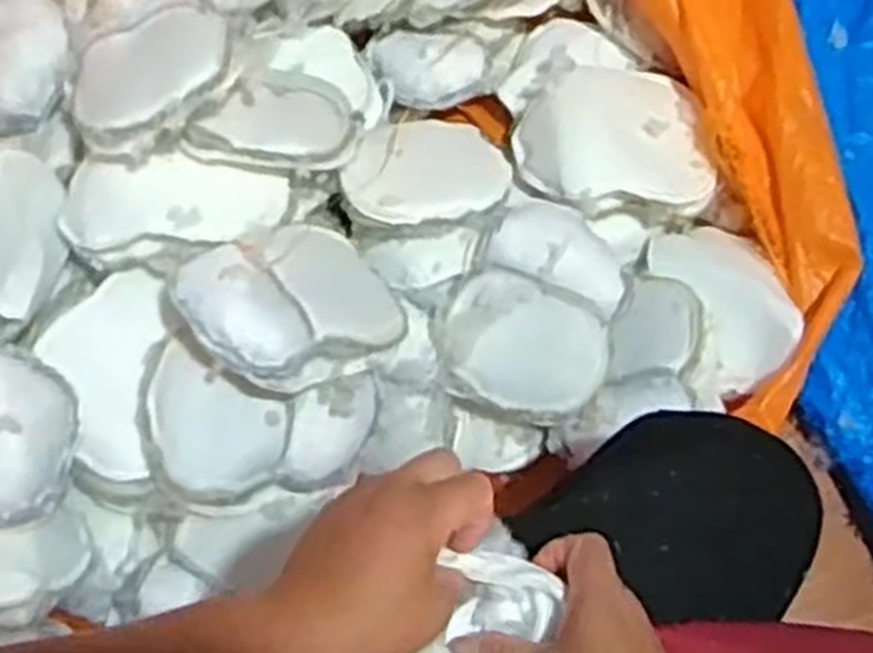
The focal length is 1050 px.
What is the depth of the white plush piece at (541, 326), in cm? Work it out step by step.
Opposite edges: (582, 216), (469, 403)
True size ≈ 18.1 cm
Size in the image = √((582 - 469)² + (403 - 216)²) = 218 px
Distance from the camera = focal length × true size / size in the image = 1050 × 18.1 / 218 = 87.2 cm
